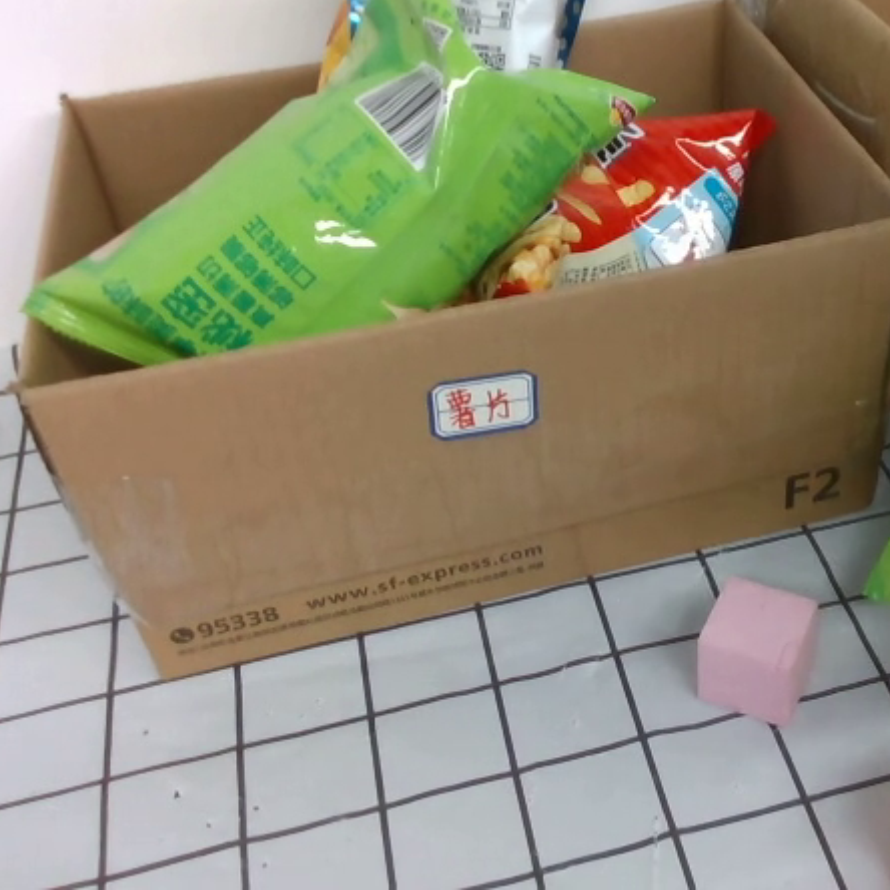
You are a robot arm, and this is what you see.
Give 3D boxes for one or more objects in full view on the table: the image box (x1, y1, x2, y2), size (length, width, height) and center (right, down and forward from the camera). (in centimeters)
pink cube: [698, 577, 818, 726], [3.9, 3.6, 3.5], [11.7, 8.0, 44.1] cm

